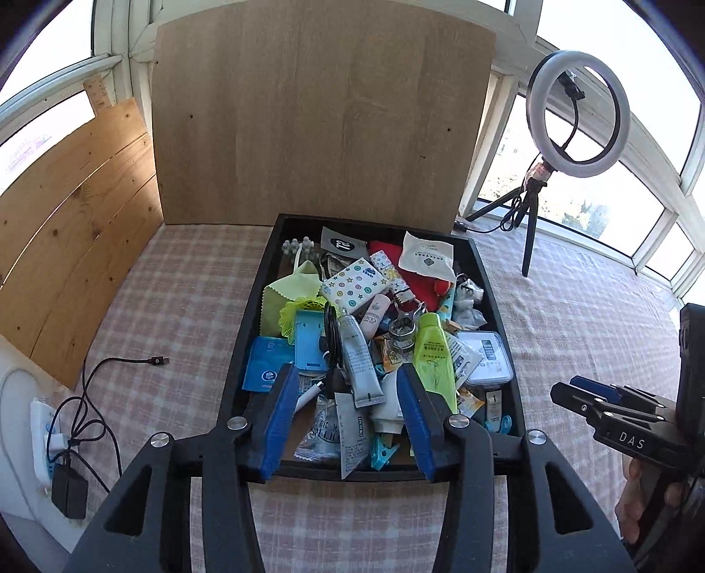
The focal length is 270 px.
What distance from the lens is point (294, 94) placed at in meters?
0.31

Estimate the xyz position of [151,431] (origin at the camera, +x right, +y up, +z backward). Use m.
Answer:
(-0.227, -0.154, -0.224)

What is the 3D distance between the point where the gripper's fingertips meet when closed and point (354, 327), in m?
0.15

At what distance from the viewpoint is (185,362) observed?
284 mm

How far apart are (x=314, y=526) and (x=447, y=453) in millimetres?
229

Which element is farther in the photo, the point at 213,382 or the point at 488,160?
the point at 488,160

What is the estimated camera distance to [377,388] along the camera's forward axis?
240 millimetres

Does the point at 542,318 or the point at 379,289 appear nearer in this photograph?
the point at 379,289

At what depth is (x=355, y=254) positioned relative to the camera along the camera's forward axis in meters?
0.37

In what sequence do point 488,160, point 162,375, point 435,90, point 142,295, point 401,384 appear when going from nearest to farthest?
point 401,384
point 162,375
point 435,90
point 142,295
point 488,160

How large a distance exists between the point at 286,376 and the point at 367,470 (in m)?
0.16

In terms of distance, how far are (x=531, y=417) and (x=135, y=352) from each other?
54.5 centimetres

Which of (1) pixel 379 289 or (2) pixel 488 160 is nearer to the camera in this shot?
(1) pixel 379 289

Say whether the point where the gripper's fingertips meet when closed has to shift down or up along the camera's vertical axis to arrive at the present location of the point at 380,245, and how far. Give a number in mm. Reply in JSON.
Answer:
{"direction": "up", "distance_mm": 112}

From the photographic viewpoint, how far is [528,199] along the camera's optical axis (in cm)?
40.6

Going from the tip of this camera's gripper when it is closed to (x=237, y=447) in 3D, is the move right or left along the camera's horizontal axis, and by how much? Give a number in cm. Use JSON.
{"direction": "left", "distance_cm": 3.2}

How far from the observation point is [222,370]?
288 mm

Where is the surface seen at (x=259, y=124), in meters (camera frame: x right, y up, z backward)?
(-0.134, 0.265, -0.334)

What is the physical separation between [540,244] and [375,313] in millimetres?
530

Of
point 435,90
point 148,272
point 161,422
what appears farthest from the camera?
point 148,272

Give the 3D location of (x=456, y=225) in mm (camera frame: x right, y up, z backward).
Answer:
(217, 146, -496)

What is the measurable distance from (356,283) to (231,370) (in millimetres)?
170

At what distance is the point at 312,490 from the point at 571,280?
0.66 metres

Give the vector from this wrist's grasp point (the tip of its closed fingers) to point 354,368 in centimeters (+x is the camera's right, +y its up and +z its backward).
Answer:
(0.6, -3.1, -12.1)

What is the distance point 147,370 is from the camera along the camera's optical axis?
0.27 meters

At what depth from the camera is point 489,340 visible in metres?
0.29

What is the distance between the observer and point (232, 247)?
410 millimetres
